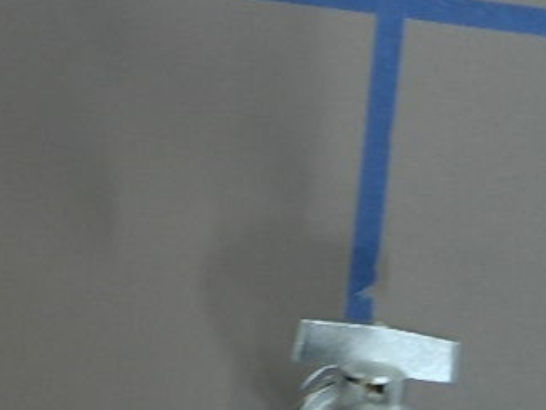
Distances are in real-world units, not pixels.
The straight-line distance between the point at column 251, row 190 and the point at column 427, row 140 is 6.6 centimeters.
The straight-line distance between the point at column 2, row 209 and the point at column 183, row 320 is 7.4 centimeters.
The straight-line distance between the point at column 326, row 392 and the point at column 22, row 189 is 12.7 centimeters.
In camera coordinates, the point at column 225, row 271 has a depth of 28.1 centimeters.
Measured from the camera, the point at column 183, row 320 is 28.2 centimeters away.
The point at column 251, row 190 is at a depth of 27.9 centimeters.
The distance between the camera and the point at column 2, row 209 comes out to 28.1 centimeters.
